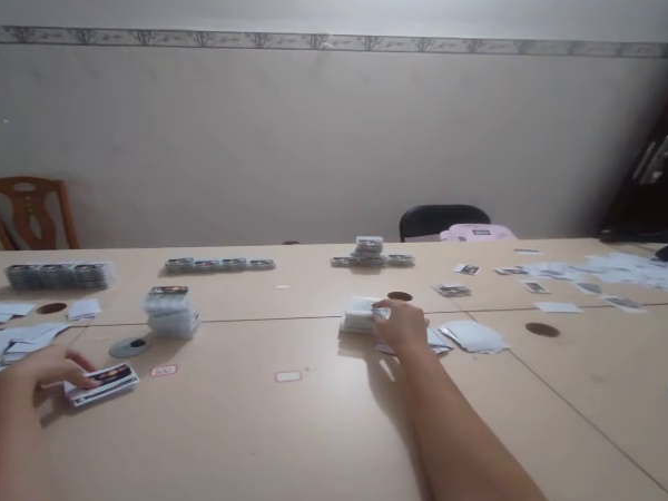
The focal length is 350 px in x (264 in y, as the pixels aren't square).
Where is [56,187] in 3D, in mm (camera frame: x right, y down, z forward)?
(-1548, -465, 1921)

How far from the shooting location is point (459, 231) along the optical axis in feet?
5.589

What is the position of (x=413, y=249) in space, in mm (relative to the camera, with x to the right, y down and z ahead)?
(242, 1, 1114)

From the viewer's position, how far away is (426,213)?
1.777 meters

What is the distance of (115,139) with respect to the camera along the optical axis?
6.663 ft

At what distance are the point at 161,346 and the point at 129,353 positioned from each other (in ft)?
0.165

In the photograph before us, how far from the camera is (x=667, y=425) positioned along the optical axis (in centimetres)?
43.1

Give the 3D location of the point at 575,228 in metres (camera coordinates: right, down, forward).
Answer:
(1.621, -0.185, 2.568)

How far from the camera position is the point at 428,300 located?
75.8cm

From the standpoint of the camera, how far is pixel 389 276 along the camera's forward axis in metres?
0.894

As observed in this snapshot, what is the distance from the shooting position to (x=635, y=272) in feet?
3.237

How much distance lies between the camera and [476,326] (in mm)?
647

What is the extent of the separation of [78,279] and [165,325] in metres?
0.372

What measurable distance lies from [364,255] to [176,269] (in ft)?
1.615

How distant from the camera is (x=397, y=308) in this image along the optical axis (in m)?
0.511

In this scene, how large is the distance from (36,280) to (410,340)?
80.9 centimetres
